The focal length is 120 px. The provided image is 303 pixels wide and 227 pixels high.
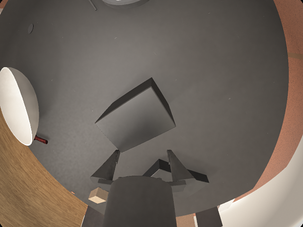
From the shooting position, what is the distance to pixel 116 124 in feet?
0.399

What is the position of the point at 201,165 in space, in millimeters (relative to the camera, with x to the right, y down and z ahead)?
(124, 130, 251)

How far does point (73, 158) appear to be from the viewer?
0.252 meters

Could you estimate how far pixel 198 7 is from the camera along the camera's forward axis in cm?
11.6

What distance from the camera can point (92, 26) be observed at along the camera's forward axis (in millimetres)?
131

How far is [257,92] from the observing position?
0.170 metres

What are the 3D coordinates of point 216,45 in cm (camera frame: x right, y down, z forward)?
(10.3, -10.7, 14.3)

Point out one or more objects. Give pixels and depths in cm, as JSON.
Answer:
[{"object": "bolt", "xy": [40, 139], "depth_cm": 21.8}, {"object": "bowl", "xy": [27, 102], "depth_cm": 12.5}, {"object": "box", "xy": [136, 117], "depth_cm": 11.7}]

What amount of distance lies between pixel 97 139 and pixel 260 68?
367mm

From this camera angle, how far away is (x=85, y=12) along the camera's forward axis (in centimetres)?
11.8

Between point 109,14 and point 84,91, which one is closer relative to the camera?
point 109,14

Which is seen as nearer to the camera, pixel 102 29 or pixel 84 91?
pixel 102 29

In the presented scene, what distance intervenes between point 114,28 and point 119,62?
0.184ft

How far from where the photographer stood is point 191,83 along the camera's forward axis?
171 millimetres

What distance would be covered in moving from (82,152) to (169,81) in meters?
0.252

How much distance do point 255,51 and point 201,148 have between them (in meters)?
0.233

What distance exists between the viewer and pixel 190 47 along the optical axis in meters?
0.147

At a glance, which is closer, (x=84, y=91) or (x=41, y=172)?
(x=84, y=91)
